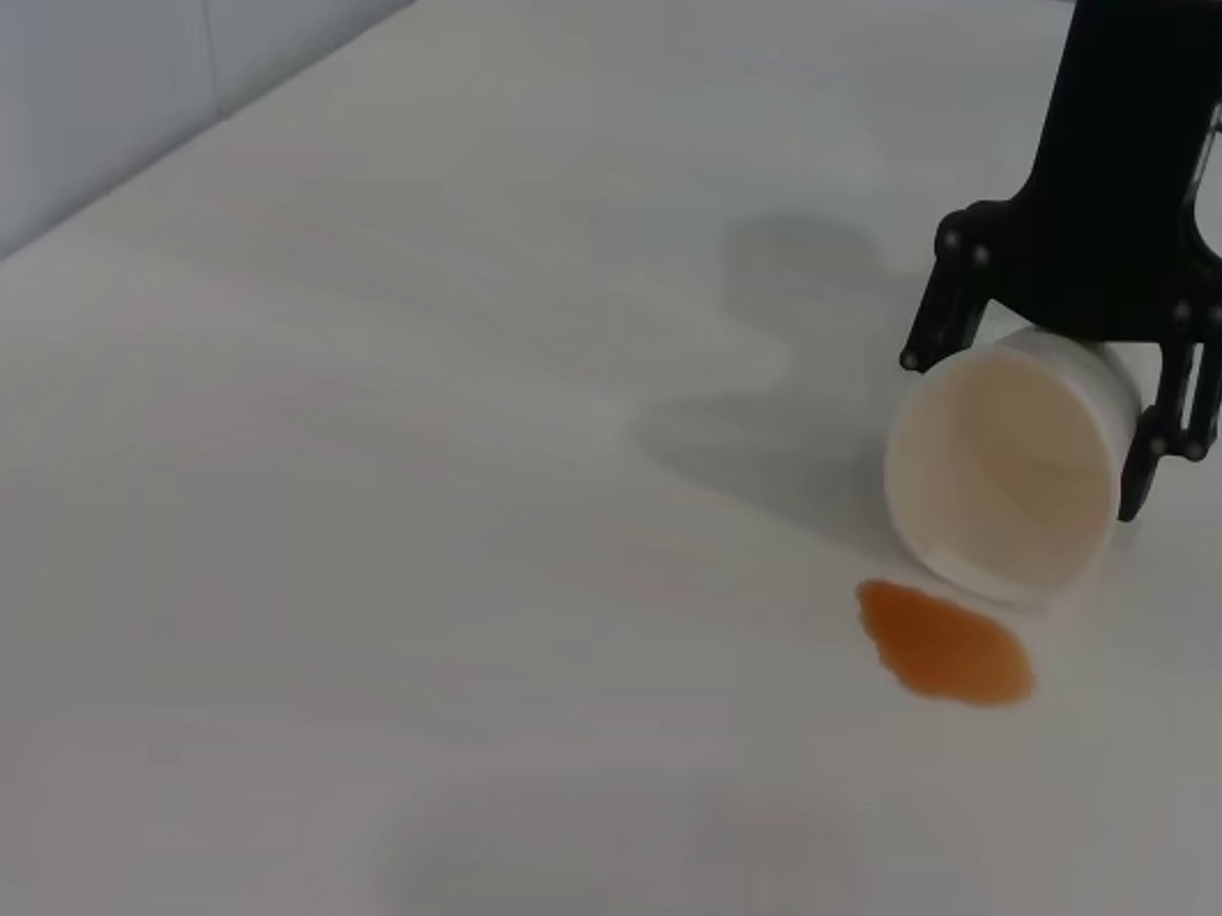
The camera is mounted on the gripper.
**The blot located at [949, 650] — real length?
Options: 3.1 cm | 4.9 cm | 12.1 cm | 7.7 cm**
4.9 cm

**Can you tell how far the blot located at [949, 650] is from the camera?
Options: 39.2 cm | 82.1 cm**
39.2 cm

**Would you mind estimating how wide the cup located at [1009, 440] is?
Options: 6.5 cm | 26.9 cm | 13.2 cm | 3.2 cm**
6.5 cm

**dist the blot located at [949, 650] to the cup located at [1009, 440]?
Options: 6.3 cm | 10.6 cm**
6.3 cm

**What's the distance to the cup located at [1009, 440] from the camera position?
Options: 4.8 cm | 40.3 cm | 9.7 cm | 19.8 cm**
40.3 cm

